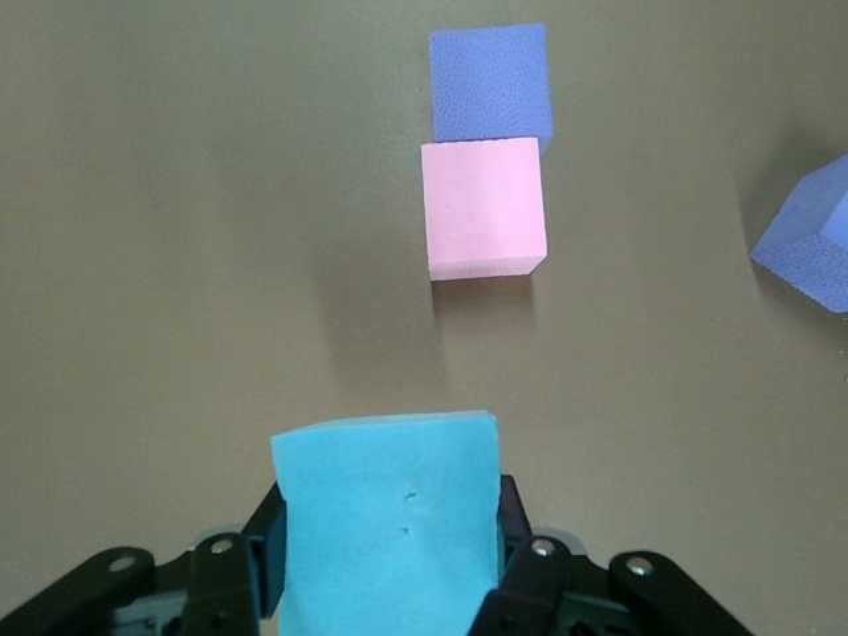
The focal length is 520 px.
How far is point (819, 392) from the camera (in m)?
0.302
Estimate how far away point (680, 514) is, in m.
0.301
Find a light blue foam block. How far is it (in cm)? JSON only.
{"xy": [392, 496], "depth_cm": 13.4}
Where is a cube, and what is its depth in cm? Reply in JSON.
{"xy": [484, 211], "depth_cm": 25.6}
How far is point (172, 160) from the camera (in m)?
0.327
